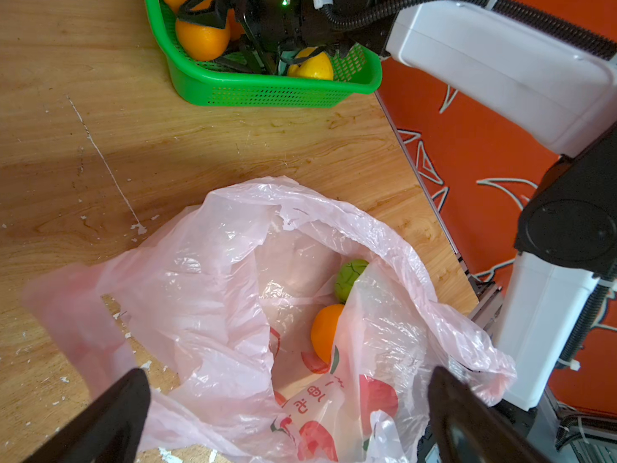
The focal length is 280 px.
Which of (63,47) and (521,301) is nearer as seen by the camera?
(521,301)

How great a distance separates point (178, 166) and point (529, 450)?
39.1cm

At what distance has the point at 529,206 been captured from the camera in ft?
0.823

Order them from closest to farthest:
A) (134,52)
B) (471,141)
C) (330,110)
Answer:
(134,52), (330,110), (471,141)

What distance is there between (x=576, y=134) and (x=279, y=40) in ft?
0.960

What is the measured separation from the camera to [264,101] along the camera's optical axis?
43.2 centimetres

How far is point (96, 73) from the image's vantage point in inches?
13.27

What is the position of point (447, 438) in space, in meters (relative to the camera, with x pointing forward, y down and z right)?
(0.088, 0.056, 0.040)

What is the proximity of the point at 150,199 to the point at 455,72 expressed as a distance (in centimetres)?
34.7

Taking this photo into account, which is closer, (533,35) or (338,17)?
(533,35)

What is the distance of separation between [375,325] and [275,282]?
0.449 ft

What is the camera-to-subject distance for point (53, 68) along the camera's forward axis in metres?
0.312

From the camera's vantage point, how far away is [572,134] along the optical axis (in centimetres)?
23.4

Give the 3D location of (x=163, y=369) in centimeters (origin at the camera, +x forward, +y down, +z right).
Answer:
(29.5, 13.8, -15.6)

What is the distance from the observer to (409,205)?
0.606 metres

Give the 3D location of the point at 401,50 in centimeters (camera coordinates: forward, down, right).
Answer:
(27.7, -16.4, 8.8)

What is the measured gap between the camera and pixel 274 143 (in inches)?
18.20

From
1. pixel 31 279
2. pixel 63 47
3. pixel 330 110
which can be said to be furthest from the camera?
pixel 330 110

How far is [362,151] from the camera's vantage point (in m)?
0.577

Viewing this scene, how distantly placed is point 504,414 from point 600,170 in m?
0.283

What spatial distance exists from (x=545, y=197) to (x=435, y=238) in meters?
0.389

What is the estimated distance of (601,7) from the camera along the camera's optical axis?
456 millimetres

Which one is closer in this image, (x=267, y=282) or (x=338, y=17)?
(x=338, y=17)
